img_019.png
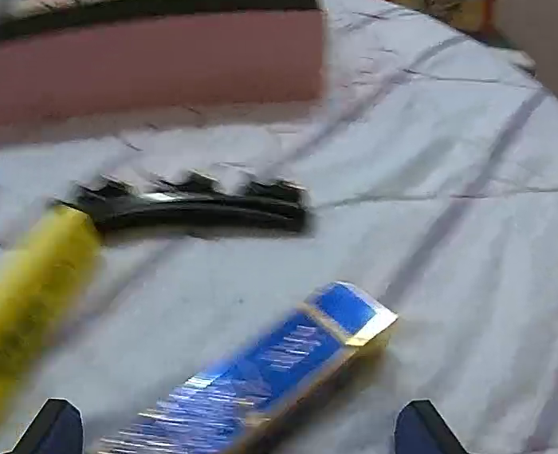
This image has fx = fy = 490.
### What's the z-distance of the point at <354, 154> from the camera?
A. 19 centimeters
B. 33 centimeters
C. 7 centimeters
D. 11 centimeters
A

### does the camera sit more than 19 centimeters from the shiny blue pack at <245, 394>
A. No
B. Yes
A

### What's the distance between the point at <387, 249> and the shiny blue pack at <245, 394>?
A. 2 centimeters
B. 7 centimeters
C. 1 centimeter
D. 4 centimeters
B

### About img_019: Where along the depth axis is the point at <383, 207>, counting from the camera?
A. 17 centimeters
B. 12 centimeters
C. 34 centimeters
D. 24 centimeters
A

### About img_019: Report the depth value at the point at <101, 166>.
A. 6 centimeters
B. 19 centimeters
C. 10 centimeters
B

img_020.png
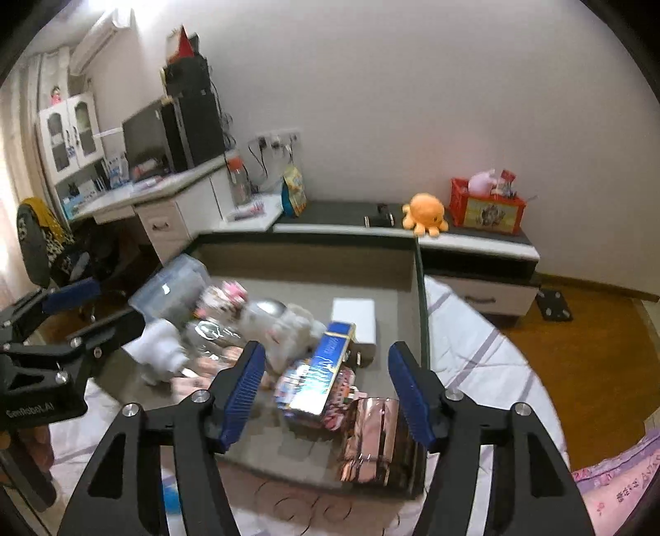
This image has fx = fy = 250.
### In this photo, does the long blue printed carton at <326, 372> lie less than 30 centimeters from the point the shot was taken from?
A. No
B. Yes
B

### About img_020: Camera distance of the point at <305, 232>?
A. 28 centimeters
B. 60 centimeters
A

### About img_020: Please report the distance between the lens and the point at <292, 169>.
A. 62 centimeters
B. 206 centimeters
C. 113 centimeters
C

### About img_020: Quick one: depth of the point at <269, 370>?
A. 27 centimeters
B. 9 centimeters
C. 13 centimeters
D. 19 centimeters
D

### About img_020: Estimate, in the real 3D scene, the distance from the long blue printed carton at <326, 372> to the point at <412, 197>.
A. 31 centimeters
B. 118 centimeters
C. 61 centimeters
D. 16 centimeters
B

